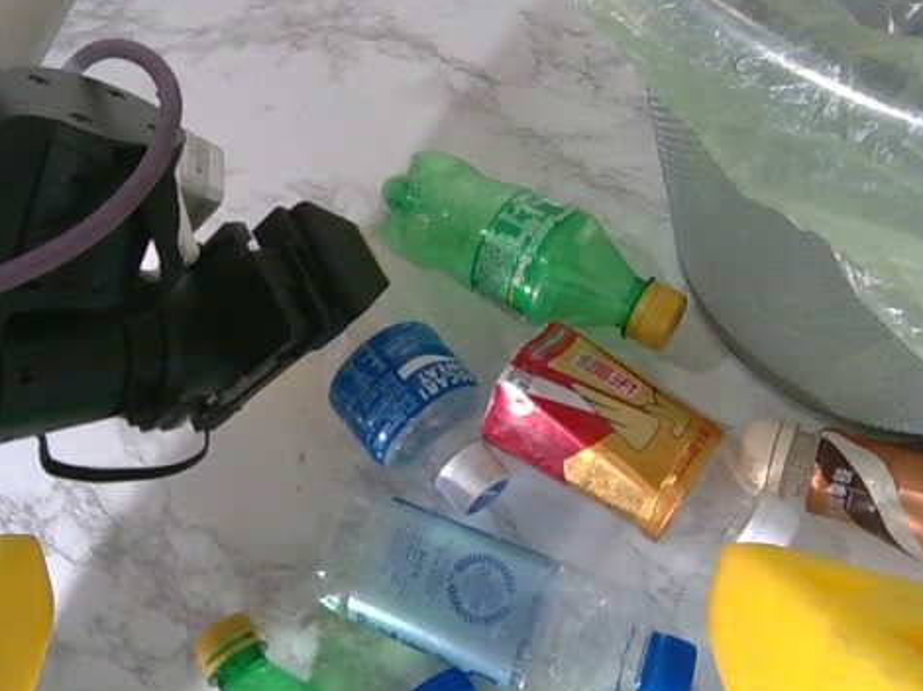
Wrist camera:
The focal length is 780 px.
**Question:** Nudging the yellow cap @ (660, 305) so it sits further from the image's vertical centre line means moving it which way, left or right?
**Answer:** right

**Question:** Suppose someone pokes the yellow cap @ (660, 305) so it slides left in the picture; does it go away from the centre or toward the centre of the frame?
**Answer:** toward the centre

